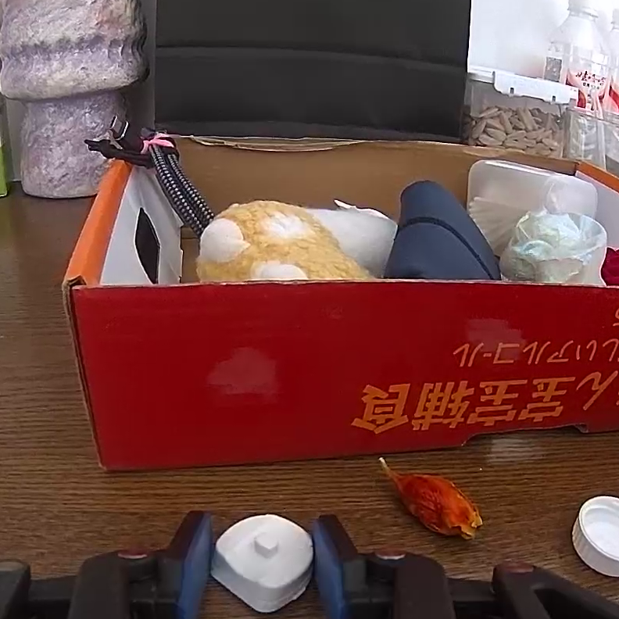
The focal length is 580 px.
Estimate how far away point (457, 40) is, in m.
0.393
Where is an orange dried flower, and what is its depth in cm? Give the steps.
Location: (434, 503)
Edge pixels: (410, 515), (444, 478)
Apparent size = √((444 - 410)² + (515 - 478)²) = 50 px
Real size ≈ 1.6 cm
Depth = focal length · real size / apparent size = 580 · 1.6 / 50 = 18.6 cm
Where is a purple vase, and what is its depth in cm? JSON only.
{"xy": [69, 60], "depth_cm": 39.3}
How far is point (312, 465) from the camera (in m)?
0.203
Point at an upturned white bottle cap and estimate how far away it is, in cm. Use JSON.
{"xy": [614, 534], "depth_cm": 16.3}
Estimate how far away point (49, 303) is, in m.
0.305
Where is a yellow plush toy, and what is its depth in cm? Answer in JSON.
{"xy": [277, 248], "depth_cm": 23.2}
